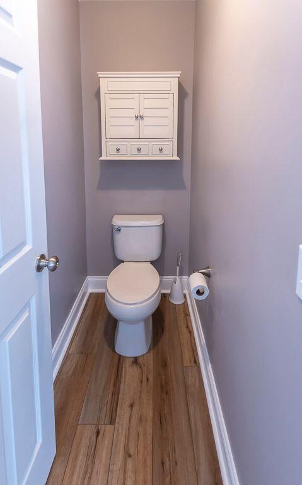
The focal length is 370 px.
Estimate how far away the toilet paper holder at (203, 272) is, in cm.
193.6
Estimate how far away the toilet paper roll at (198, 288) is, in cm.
178.7
